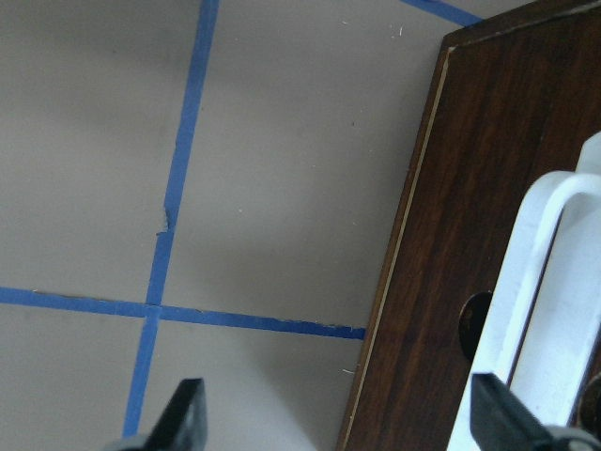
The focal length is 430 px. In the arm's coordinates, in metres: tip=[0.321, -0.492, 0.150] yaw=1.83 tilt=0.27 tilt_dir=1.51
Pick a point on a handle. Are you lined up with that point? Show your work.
Handle: pixel (515, 291)
Going straight down, the gripper lands at: (263, 272)
Error right in the image ≈ 0.068 m
Error up in the image ≈ 0.032 m (as if seen from straight overhead; perspective puts the point's pixel below the landing spot)
Image right, in the arm's axes = (cos(yaw), sin(yaw)) = (cos(1.83), sin(1.83)) = (-0.256, 0.967)
Image up, in the arm's axes = (-sin(yaw), cos(yaw)) = (-0.967, -0.256)
Move = error right × image right + error up × image up = 0.068 × (-0.256, 0.967) + 0.032 × (-0.967, -0.256) = (-0.048, 0.058) m
Goal = tip + move = (0.321, -0.492) + (-0.048, 0.058) = (0.273, -0.434) m
Length of the move = √((-0.048)² + 0.058²) = 0.075 m
Lined up (within 0.02 m)? 0.075 ≥ 0.02, so no
